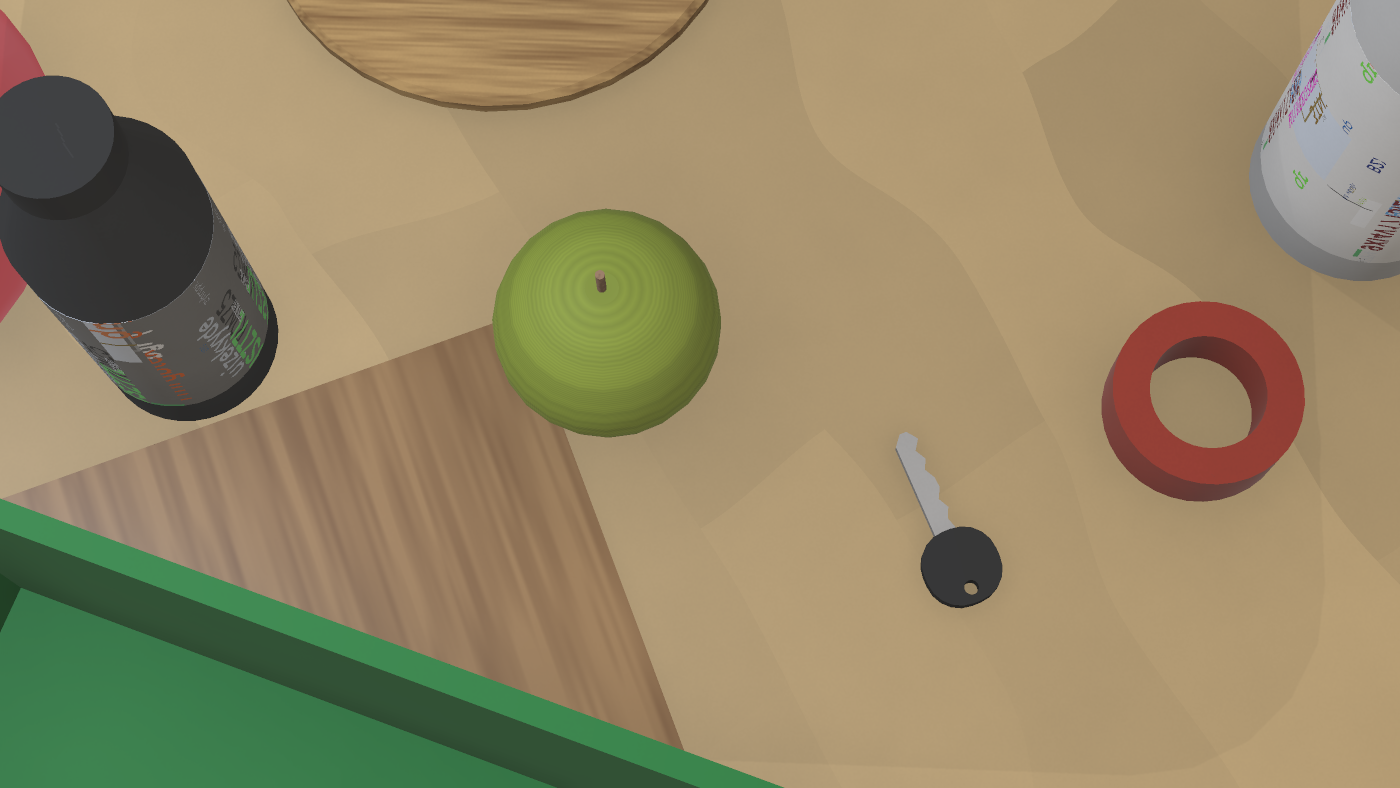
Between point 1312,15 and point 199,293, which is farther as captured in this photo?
point 1312,15

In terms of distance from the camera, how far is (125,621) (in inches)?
23.42

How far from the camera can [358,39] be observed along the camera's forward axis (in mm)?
655

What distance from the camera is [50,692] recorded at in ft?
1.981

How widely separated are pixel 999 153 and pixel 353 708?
0.243 metres

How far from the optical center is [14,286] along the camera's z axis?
0.624 meters

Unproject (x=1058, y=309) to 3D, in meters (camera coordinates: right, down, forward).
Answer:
(0.102, -0.024, 0.637)

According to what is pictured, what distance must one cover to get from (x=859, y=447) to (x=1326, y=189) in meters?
0.144

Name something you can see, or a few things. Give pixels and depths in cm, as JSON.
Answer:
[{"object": "bottle", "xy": [130, 252], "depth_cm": 52.6}, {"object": "key", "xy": [949, 542], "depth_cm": 61.4}]

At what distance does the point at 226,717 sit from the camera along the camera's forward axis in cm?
60.2

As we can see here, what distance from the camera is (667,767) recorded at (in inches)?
18.90

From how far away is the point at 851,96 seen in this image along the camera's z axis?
0.657 metres

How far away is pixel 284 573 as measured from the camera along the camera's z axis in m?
0.616

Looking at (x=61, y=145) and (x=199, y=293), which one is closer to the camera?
(x=61, y=145)

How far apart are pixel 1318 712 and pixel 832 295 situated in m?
0.176

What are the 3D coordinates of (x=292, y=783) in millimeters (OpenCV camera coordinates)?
(-109, 104, 596)

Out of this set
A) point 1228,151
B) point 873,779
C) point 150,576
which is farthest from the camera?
point 1228,151

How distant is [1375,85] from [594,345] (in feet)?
0.670
